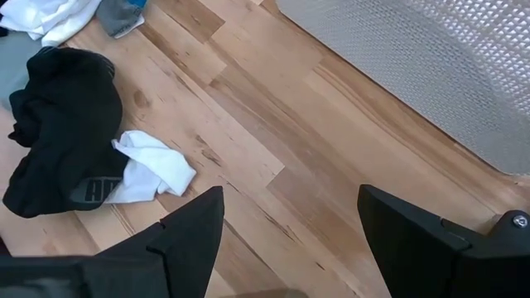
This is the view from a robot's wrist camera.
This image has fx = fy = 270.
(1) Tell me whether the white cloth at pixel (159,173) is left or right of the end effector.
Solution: left
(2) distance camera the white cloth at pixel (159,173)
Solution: 30.1 cm
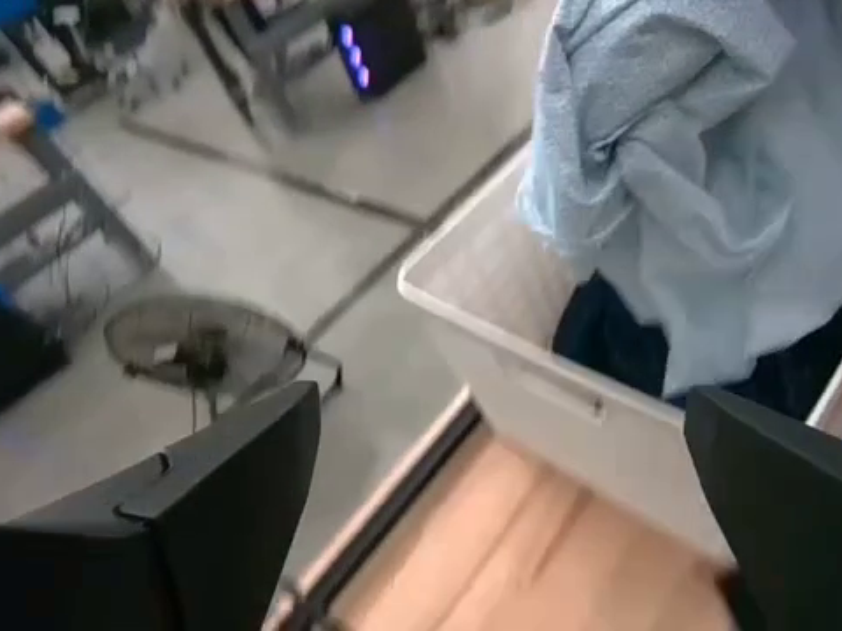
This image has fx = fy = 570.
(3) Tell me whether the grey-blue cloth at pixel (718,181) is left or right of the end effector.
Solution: right
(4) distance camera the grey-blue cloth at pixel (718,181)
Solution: 31.1 cm
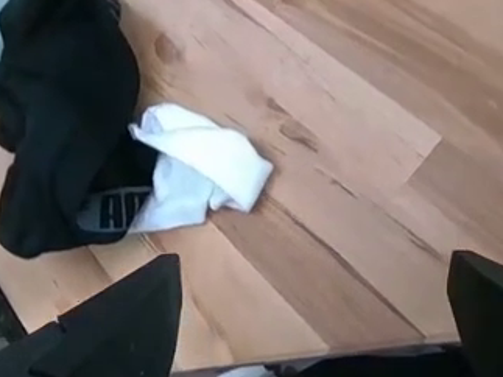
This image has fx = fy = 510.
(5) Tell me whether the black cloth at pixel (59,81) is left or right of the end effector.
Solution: left
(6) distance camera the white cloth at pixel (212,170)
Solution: 32.0 cm
